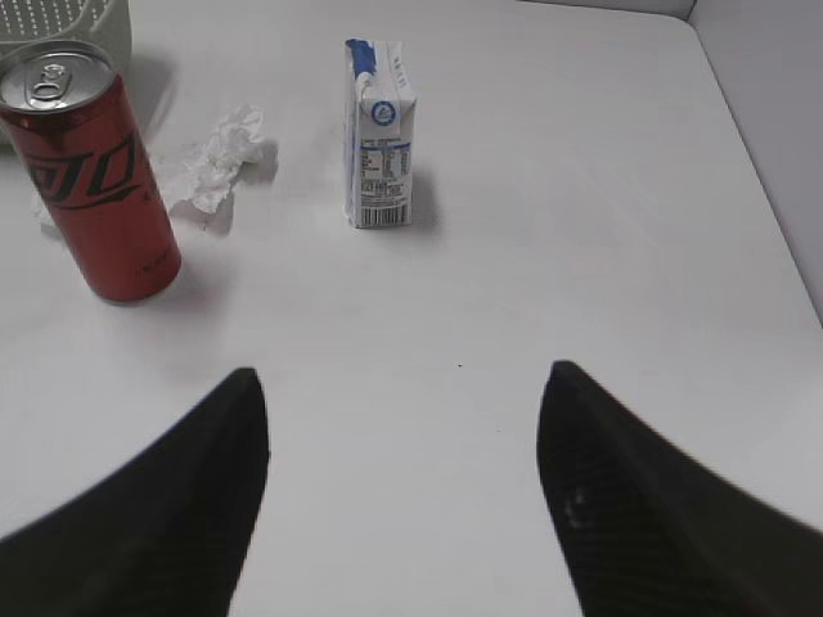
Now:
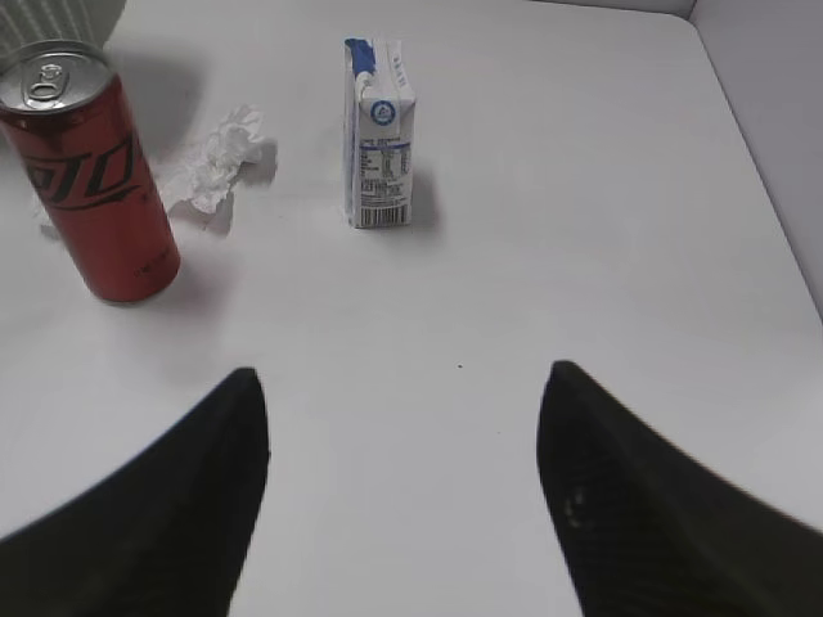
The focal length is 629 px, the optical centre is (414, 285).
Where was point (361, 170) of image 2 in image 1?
[362, 170]
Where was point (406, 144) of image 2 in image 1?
[407, 144]
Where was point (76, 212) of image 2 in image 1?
[77, 211]
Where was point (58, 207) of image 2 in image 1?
[59, 206]
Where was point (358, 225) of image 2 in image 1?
[358, 225]
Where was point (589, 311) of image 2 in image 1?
[588, 311]
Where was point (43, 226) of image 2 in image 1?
[44, 225]
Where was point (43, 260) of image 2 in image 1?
[43, 259]
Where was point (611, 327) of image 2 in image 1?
[610, 327]
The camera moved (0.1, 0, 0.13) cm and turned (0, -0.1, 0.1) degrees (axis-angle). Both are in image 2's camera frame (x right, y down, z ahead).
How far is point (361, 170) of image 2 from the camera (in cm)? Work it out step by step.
Match in image 1: (362, 170)
Lens distortion: small
Without the rotation = (362, 170) rotated by (0, 0.1, -0.1) degrees = (363, 170)
Disparity in x = 363 − 361 = 2 px, too small to triangulate
Estimated depth ≈ 38.5 cm
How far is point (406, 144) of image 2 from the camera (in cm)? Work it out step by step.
Match in image 1: (407, 144)
Lens distortion: small
Without the rotation = (407, 144) rotated by (0, 0.1, -0.1) degrees = (408, 144)
Disparity in x = 408 − 406 = 2 px, too small to triangulate
Estimated depth ≈ 37.6 cm
